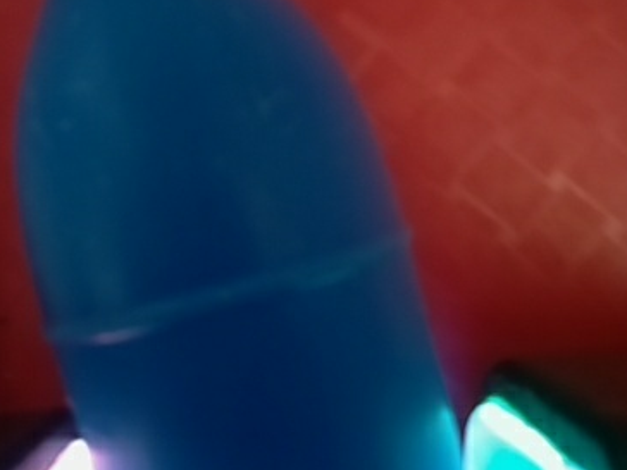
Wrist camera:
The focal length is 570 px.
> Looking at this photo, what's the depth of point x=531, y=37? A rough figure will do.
3 in or so.
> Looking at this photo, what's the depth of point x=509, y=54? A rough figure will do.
3 in or so.
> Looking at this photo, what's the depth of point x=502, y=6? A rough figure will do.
3 in or so.
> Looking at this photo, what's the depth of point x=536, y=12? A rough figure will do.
3 in or so.
